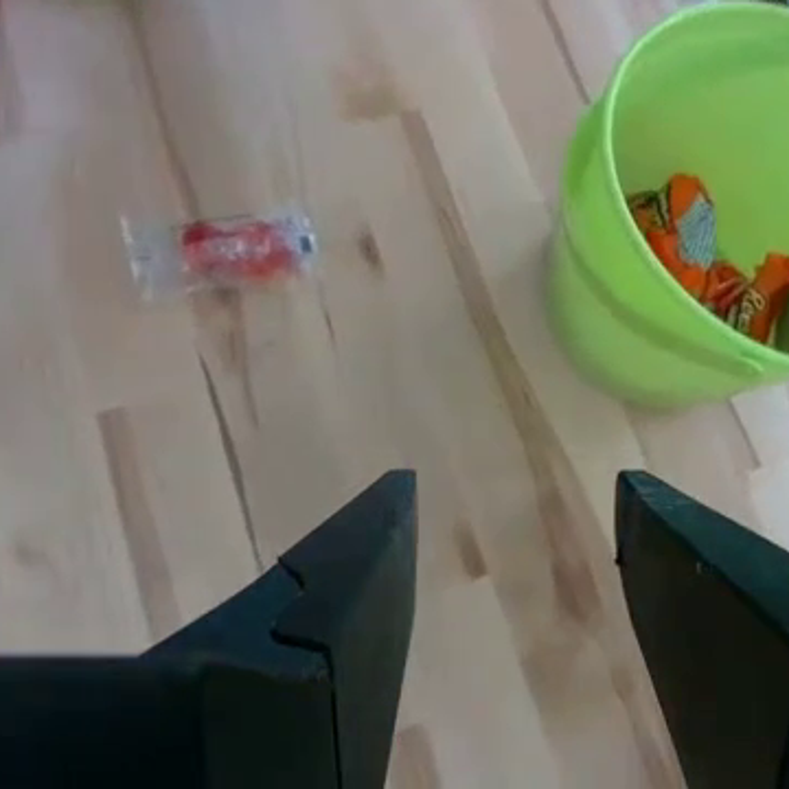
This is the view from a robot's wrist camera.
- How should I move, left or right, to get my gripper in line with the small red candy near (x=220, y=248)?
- left
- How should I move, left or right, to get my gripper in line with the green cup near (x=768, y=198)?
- right
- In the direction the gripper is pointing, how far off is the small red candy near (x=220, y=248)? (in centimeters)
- roughly 22cm
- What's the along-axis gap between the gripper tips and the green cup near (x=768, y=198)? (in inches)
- roughly 10in
